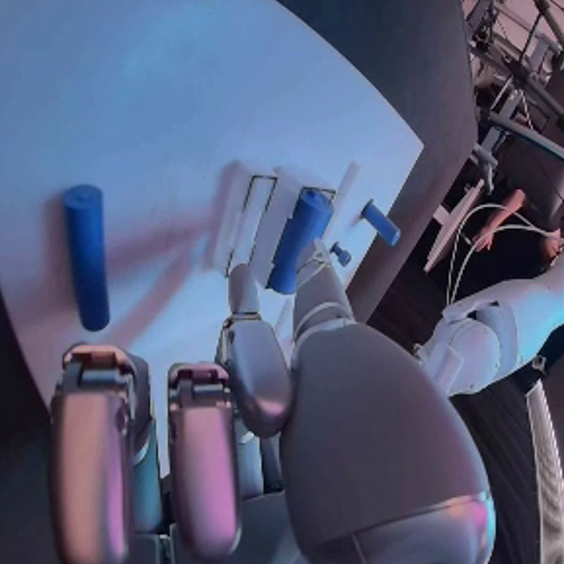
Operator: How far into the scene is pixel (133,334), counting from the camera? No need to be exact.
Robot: 14 cm
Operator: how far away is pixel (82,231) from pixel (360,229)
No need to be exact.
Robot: 26 cm
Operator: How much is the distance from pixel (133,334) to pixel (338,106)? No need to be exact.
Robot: 17 cm
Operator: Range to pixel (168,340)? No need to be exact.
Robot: 17 cm
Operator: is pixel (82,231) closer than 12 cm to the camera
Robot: Yes
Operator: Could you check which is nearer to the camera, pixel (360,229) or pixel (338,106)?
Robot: Pixel (338,106)
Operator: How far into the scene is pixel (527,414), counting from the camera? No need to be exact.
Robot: 179 cm
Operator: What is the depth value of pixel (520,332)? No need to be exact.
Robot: 27 cm
